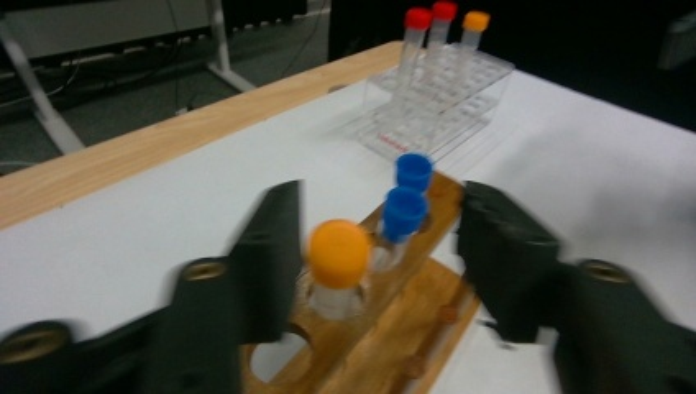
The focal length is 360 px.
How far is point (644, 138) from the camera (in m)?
0.441
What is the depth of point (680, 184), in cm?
37.4
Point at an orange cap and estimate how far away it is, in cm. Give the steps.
Location: (338, 240)
Opposite edges: (338, 220), (338, 288)
Size in the image = 288 - 220 = 68 px
Actual size ≈ 2.1 cm
Depth = focal length * actual size / size in the image = 360 * 2.1 / 68 = 11.1 cm
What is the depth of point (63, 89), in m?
1.541
